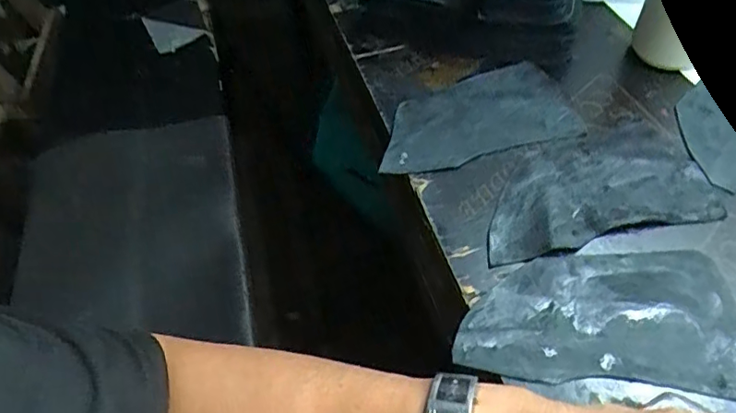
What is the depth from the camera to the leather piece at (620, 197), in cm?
39.6
